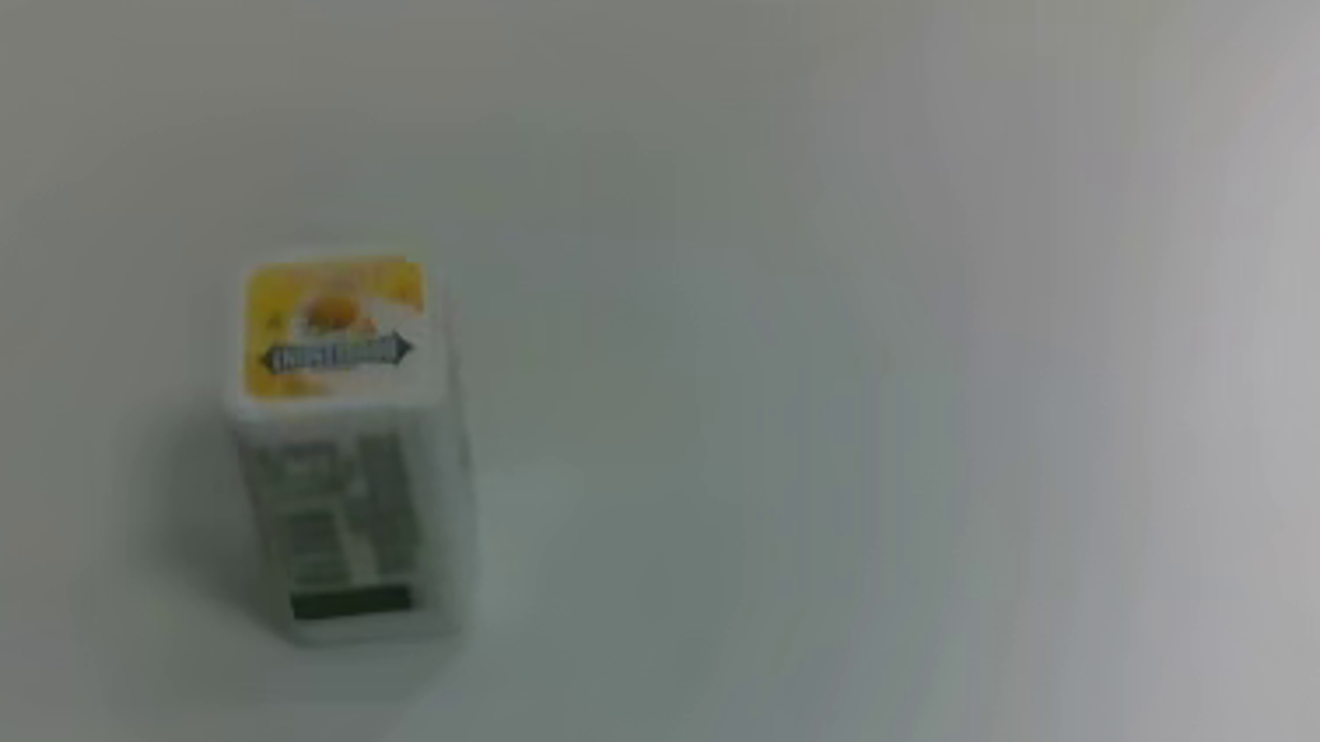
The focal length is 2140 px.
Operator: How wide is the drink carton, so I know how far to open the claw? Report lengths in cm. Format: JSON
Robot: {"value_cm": 4.3}
